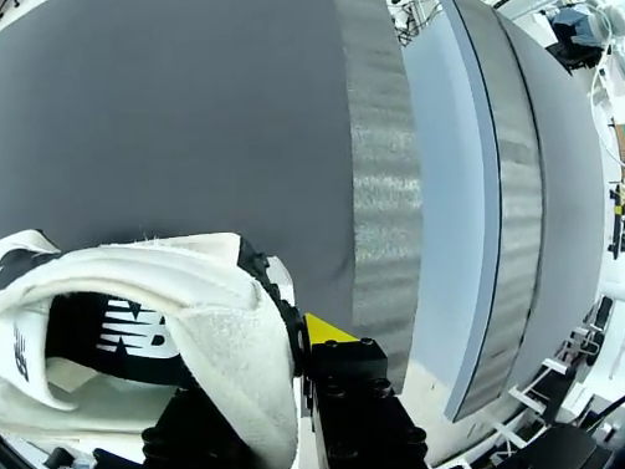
What's the camera's distance to the spot at pixel 160,96, in mm? A rough figure will do. Tell me briefly.

Roughly 299 millimetres.

The spot at pixel 160,96 to the spot at pixel 324,143, how far, in mm? A rough figure will do. Tell me briefly.

Close to 258 millimetres.

Estimate the camera's range to the spot at pixel 359,149. Measure in mm. A rough figure will do. Answer in a sentence.

The depth is 376 millimetres.

Less than 180 millimetres between the lens and the spot at pixel 310,266?

No

